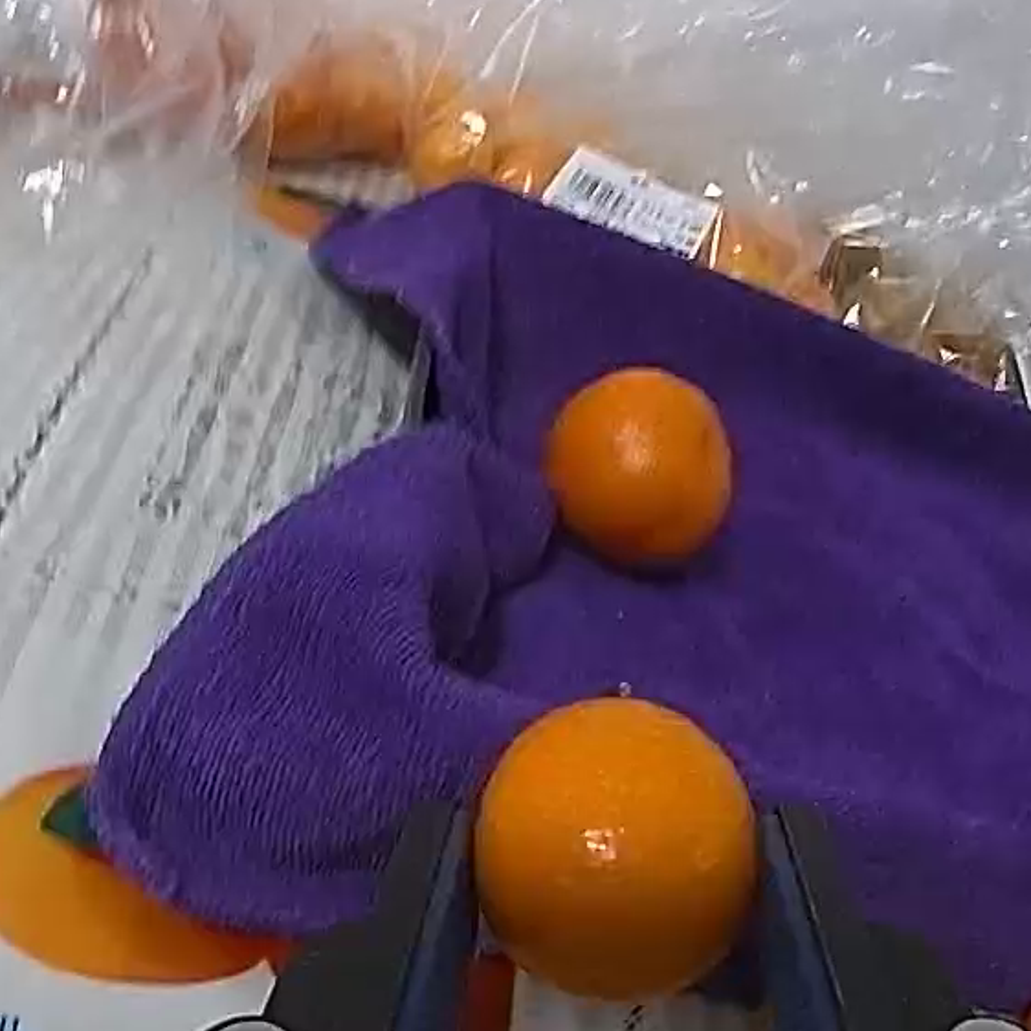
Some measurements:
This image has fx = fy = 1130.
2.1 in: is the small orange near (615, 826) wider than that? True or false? False
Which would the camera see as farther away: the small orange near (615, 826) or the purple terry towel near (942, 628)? purple terry towel
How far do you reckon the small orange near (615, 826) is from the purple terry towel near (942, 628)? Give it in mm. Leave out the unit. 206
